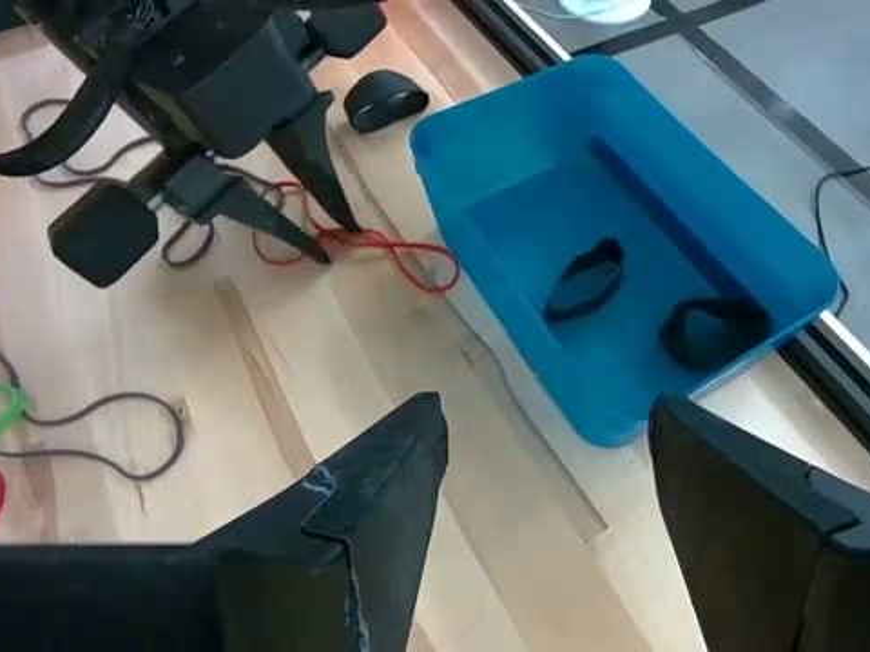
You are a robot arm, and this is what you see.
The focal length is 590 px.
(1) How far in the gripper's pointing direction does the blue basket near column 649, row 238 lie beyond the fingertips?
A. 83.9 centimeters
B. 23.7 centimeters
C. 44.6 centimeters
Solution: B
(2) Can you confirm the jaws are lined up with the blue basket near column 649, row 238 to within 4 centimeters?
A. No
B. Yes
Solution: A
